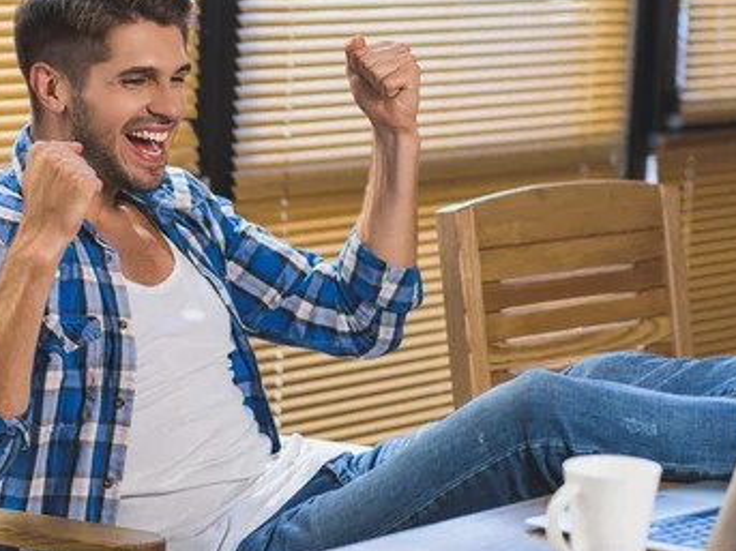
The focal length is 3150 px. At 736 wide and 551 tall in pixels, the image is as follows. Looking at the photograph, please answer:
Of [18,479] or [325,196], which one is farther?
[325,196]

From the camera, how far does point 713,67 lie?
713 centimetres

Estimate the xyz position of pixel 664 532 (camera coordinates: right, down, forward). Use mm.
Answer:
(270, 235, 2869)

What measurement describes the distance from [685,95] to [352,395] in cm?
149

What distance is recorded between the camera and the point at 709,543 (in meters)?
2.75

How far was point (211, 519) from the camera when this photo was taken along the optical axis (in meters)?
3.99

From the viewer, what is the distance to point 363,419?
5970 millimetres

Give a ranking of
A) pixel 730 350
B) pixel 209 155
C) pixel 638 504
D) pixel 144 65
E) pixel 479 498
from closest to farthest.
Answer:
pixel 638 504
pixel 479 498
pixel 144 65
pixel 209 155
pixel 730 350

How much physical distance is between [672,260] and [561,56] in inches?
73.1

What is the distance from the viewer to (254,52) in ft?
18.0

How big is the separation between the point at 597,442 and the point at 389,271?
3.67ft

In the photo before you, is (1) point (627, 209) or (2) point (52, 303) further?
(1) point (627, 209)

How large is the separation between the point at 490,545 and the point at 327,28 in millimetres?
2961

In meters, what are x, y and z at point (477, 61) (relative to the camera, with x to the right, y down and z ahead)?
(0.21, -0.42, 6.16)

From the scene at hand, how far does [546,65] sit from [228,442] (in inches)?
97.6

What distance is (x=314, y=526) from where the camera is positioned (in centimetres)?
372

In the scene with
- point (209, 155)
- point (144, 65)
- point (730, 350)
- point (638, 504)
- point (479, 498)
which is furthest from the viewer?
point (730, 350)

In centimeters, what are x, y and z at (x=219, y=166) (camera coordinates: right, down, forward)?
(-26, -19, 547)

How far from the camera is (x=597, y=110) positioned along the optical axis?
674cm

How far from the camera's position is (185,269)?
418cm

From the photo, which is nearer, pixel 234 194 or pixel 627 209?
pixel 627 209

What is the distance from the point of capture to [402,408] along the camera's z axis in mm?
6102

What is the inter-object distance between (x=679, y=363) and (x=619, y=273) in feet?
2.57
